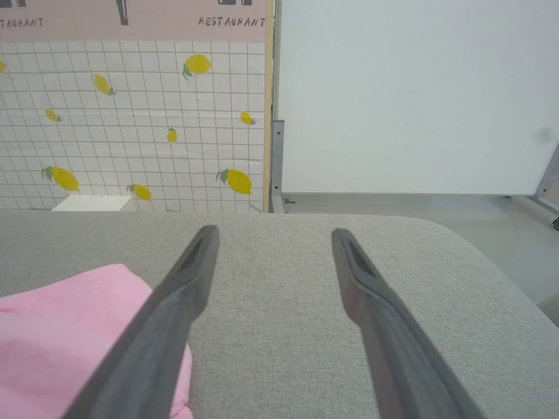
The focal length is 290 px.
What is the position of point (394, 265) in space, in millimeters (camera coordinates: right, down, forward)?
(148, 72, 377)

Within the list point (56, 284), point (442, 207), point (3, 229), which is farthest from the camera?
point (442, 207)

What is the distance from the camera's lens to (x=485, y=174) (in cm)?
123.0

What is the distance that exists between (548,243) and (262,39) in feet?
4.044

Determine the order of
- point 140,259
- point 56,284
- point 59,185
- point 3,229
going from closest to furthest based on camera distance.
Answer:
1. point 56,284
2. point 140,259
3. point 3,229
4. point 59,185

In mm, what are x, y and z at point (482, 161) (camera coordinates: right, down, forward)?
(830, -197, 1198)

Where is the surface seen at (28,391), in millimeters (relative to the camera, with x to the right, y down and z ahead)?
(-179, 131, 188)

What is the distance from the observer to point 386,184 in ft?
4.011

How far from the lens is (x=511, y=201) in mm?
1373

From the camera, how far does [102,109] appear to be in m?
0.821

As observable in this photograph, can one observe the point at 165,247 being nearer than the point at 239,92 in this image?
Yes

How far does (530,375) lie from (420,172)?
1.060 m

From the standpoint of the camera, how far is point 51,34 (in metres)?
0.713

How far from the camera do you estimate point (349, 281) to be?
0.084 m

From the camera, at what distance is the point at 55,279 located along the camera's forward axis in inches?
12.08

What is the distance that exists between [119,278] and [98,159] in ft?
2.590

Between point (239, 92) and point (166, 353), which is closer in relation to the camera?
point (166, 353)

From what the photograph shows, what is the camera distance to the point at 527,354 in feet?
0.900

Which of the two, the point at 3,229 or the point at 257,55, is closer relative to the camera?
the point at 3,229

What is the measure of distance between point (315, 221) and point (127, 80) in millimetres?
703

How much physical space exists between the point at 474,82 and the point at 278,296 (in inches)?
45.23

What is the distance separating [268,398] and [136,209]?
925 millimetres

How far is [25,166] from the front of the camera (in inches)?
35.10
